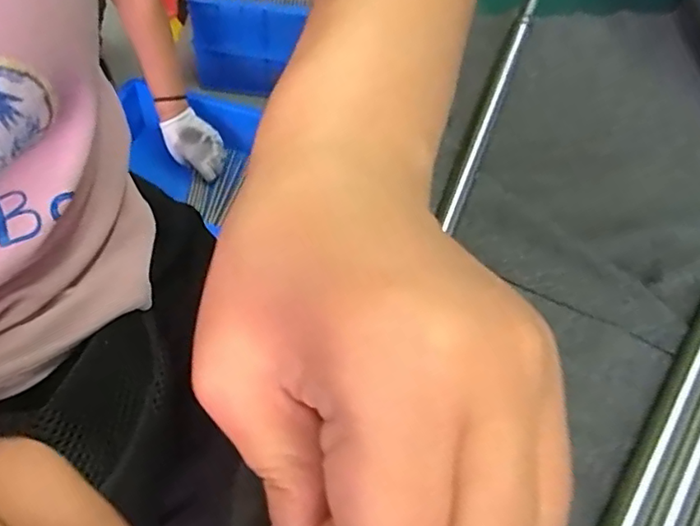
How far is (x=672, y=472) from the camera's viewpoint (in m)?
0.149

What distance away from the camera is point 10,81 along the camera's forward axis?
0.176 metres

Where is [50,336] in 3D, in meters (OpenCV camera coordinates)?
(-0.144, 0.036, 0.259)

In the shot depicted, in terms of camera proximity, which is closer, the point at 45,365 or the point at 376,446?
the point at 376,446

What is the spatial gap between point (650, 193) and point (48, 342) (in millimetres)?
254

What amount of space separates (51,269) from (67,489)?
0.493ft

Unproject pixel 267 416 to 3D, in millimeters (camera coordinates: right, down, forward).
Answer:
(-18, 34, 122)

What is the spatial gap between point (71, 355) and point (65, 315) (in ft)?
0.064

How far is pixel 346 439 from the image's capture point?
0.095 meters

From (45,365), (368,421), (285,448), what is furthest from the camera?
(45,365)

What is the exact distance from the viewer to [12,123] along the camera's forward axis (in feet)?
0.609

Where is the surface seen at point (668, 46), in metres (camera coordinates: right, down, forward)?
(0.125, -0.084, 0.264)

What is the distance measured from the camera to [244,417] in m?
0.122

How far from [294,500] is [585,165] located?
0.161 m

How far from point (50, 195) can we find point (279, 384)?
15.9cm

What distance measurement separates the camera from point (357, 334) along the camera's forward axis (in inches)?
3.78

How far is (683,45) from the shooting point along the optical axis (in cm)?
26.4

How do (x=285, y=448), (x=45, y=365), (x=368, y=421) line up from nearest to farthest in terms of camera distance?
(x=368, y=421)
(x=285, y=448)
(x=45, y=365)

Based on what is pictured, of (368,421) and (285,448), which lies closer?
(368,421)

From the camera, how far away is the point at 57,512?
0.416ft

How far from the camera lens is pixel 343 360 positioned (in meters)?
0.095

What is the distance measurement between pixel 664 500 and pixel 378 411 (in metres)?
0.095
